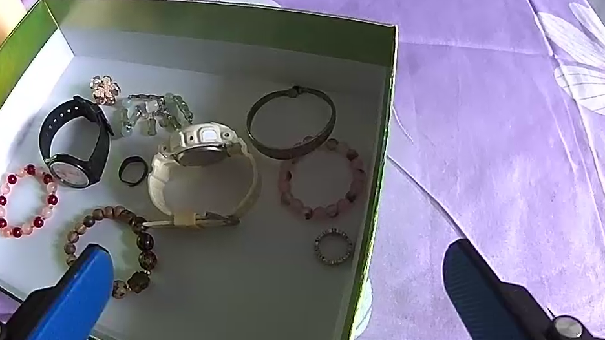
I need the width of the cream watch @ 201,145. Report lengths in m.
0.069 m.
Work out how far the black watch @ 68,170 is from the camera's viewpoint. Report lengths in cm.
23.6 cm.
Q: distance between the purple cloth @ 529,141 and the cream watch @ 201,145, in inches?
9.3 in.
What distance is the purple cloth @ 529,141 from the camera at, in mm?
260 mm.
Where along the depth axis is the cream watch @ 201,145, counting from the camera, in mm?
225 mm.
